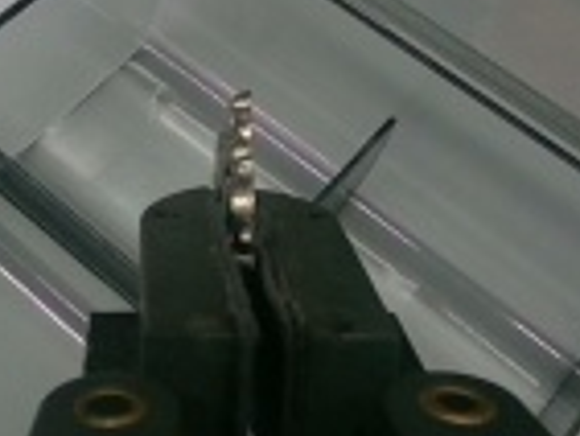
The point at (x=372, y=18) has a depth from the camera of 17.3cm.
The distance between the lens and the point at (x=314, y=347) is 7.7cm.
The point at (x=199, y=71) is at a depth of 20.8cm.
Between the point at (x=261, y=421) and the point at (x=524, y=215), the one that comes first in depth is the point at (x=261, y=421).
The point at (x=146, y=327) sits 7.8cm from the camera.
The camera sees the point at (x=121, y=339) at a depth of 8.7cm.
The straight-line distance between the point at (x=372, y=18) and the point at (x=199, y=71) is 5.0cm.
